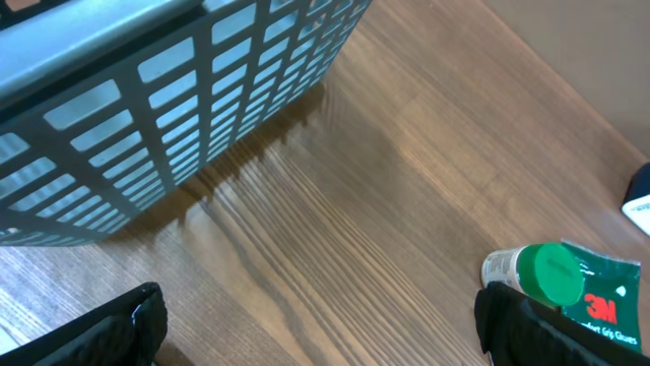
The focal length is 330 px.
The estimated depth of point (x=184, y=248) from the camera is 0.333 m.
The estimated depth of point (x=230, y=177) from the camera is 0.370 m.
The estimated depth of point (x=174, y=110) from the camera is 0.185 m.
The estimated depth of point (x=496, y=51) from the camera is 0.571 m.
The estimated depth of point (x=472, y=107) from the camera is 0.511 m.
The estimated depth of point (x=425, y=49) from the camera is 0.523 m.
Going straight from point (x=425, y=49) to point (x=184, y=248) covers 0.453 m.
